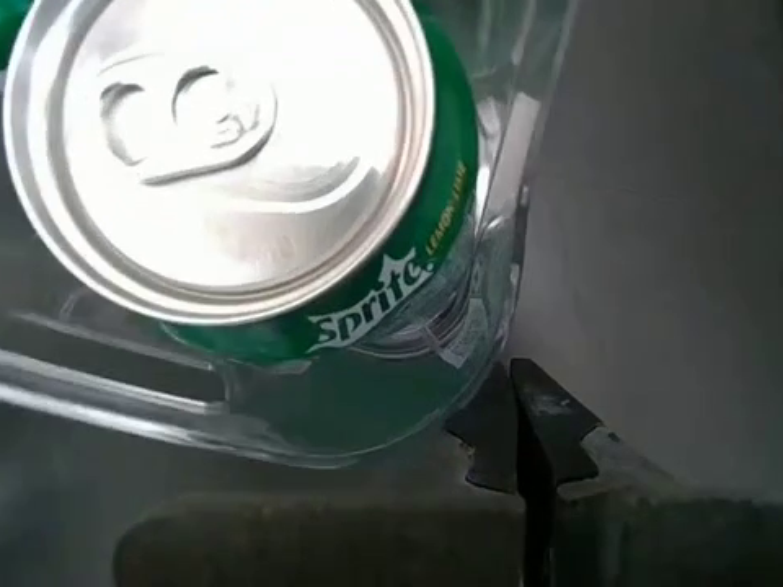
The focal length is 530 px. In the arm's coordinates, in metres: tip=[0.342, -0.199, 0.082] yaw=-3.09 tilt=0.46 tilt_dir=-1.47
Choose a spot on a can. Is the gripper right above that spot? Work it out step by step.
Can: at (252, 194)
Going straight down, the gripper lands at: (478, 367)
Error right in the picture ≈ -0.043 m
Error up in the picture ≈ 0.034 m
Picture right, in the arm's axes = (cos(yaw), sin(yaw)) = (cos(-3.09), sin(-3.09)) = (-0.999, -0.052)
Picture up, in the arm's axes = (-sin(yaw), cos(yaw)) = (0.052, -0.999)
Move = error right × picture right + error up × picture up = -0.043 × (-0.999, -0.052) + 0.034 × (0.052, -0.999) = (0.045, -0.032) m
Goal = tip + move = (0.342, -0.199) + (0.045, -0.032) = (0.387, -0.231) m
Length of the move = √(0.045² + (-0.032)²) = 0.055 m
Lined up (within 0.02 m)? 0.055 ≥ 0.02, so no
